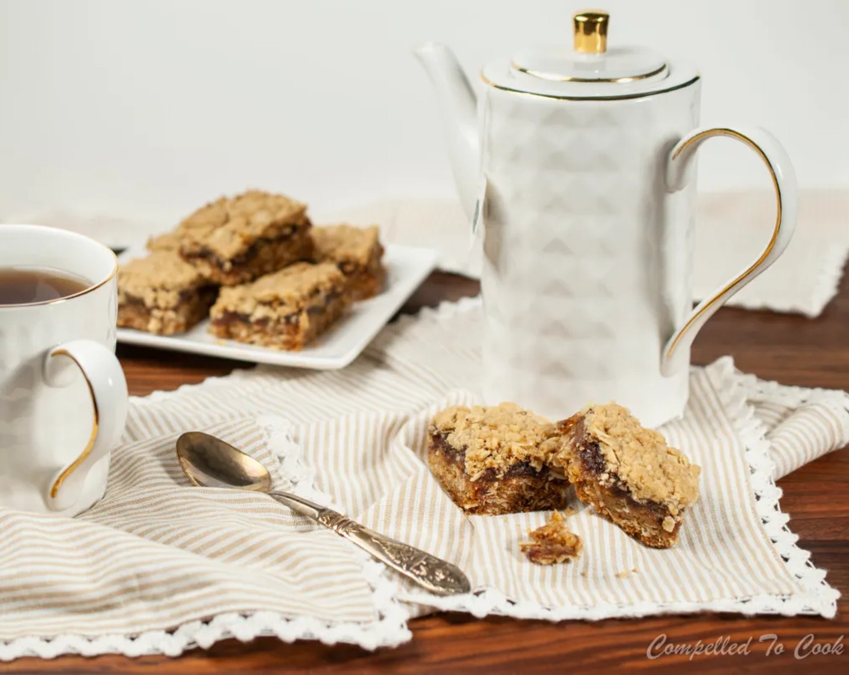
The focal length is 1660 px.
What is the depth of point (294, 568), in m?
0.707
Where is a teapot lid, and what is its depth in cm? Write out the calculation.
Pixel: (588, 66)
Edge pixels: (485, 66), (692, 68)
Size in pixels = sqrt((692 - 485)**2 + (68 - 66)**2) = 207 px
Physical size ~ 9.7 cm
Distance = focal length * physical size / size in pixels = 1660 * 9.7 / 207 = 77.8 cm
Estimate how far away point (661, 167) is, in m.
0.777
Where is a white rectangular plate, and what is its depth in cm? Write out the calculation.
Pixel: (324, 344)
Edge pixels: (120, 342), (431, 270)
Size in pixels = sqrt((431 - 120)**2 + (342 - 270)**2) = 319 px
Physical size ~ 18.2 cm
Distance = focal length * physical size / size in pixels = 1660 * 18.2 / 319 = 94.7 cm
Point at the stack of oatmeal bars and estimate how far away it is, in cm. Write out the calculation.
Pixel: (251, 274)
Edge pixels: (118, 284), (380, 261)
Size in pixels = sqrt((380 - 118)**2 + (284 - 261)**2) = 263 px
Physical size ~ 15.3 cm
Distance = focal length * physical size / size in pixels = 1660 * 15.3 / 263 = 96.6 cm
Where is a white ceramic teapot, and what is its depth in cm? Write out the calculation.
Pixel: (589, 219)
Edge pixels: (576, 15), (643, 423)
Size in pixels = sqrt((643 - 576)**2 + (423 - 15)**2) = 413 px
Physical size ~ 19.7 cm
Distance = focal length * physical size / size in pixels = 1660 * 19.7 / 413 = 79.2 cm
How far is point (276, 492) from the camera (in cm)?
76.7
